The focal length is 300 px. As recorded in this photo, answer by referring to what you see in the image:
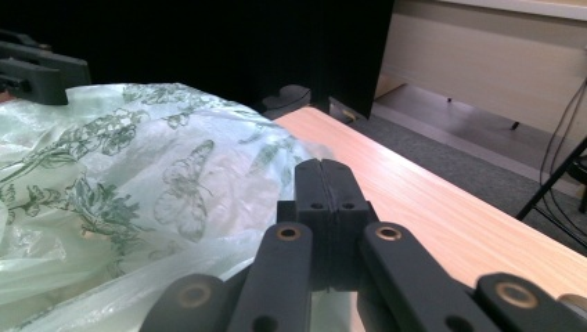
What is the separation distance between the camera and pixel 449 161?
152.7cm

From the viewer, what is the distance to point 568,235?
116.3cm

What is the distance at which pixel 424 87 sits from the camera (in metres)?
1.616

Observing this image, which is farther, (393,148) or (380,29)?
(393,148)

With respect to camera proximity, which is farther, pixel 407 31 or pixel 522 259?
pixel 407 31

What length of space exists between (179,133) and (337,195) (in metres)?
0.120

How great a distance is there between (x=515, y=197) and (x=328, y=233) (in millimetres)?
1580

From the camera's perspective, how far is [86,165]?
0.539 ft

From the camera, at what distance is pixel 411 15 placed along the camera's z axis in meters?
1.488

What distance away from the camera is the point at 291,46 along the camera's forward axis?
1.640 metres

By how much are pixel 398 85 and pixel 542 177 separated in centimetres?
107.0

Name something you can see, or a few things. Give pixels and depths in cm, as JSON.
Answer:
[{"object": "bag", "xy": [137, 172], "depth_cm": 16.3}]

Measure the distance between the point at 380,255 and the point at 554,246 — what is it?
0.466 metres

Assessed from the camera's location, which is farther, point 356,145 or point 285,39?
point 285,39

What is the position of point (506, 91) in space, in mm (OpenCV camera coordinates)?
(945, -326, 1323)

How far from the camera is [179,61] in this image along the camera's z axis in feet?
4.223

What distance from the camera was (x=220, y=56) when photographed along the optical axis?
1413mm

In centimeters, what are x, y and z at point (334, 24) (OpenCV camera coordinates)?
(20.0, -68.3, 144.9)
